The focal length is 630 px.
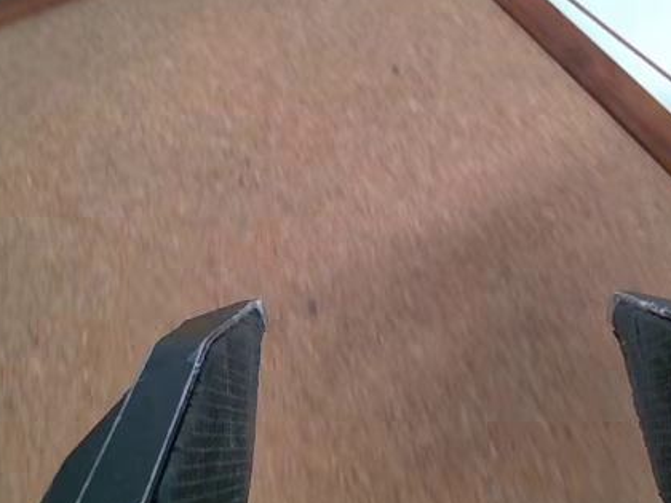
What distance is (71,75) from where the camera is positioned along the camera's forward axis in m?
0.28

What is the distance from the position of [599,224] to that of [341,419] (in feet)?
0.35

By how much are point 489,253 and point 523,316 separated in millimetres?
25

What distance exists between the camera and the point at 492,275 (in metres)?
0.20

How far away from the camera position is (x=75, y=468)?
0.206 ft

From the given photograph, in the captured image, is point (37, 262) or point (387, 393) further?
point (37, 262)

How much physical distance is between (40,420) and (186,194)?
90mm

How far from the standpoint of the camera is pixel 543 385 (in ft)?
0.58

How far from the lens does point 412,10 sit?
0.28 m

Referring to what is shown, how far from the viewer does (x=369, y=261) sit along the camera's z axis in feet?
0.68

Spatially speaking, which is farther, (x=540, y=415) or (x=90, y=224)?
(x=90, y=224)

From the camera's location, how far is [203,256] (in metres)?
0.22

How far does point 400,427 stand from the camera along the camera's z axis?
0.571 ft

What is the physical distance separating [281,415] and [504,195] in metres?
0.11

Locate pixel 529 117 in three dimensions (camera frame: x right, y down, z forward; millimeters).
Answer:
(73, -51, 237)

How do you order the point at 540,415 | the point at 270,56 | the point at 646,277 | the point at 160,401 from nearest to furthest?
the point at 160,401, the point at 540,415, the point at 646,277, the point at 270,56

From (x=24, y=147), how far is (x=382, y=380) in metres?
0.17

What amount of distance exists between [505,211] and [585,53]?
3.44 inches

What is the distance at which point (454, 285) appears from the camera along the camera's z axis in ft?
0.65

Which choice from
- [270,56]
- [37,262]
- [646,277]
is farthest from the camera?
[270,56]

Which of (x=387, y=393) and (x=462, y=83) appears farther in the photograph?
(x=462, y=83)

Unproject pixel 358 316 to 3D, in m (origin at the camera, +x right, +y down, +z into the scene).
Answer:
(0.007, 0.021, 0.196)

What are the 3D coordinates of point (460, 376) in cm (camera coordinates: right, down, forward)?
(3.7, 3.6, 18.0)
